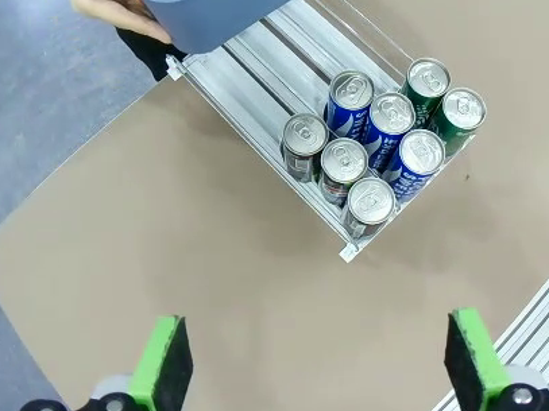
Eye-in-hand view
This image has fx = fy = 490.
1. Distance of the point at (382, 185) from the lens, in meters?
0.513 m
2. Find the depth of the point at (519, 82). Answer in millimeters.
662 mm
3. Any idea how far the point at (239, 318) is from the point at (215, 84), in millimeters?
328 mm
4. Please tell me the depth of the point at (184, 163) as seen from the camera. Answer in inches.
26.1 in
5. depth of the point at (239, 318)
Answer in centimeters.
61.5 cm
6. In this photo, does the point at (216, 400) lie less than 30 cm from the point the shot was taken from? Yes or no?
no
